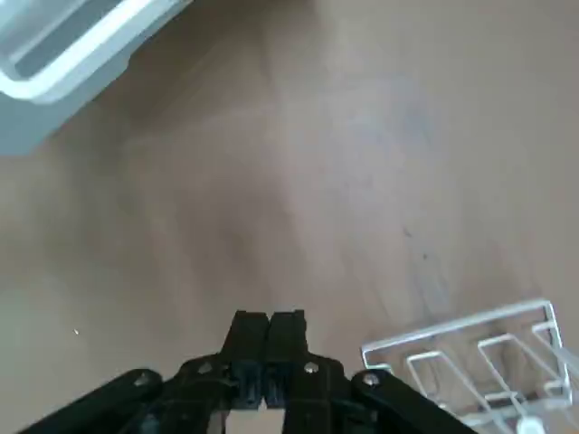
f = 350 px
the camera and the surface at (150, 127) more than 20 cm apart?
yes
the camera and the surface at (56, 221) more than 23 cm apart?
yes
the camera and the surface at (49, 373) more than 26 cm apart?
yes
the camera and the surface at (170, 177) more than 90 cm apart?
no
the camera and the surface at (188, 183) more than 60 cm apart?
no
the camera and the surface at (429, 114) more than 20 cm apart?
yes
